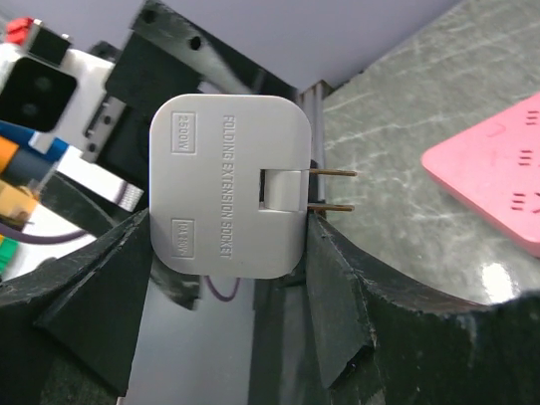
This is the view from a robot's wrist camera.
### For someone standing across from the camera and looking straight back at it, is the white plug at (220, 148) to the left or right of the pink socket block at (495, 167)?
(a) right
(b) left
(a) right

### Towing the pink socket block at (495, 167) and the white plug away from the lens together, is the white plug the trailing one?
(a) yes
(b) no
(a) yes

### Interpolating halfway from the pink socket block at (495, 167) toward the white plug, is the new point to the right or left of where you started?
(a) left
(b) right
(a) left

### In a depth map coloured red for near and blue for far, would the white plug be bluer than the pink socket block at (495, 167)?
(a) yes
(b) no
(b) no

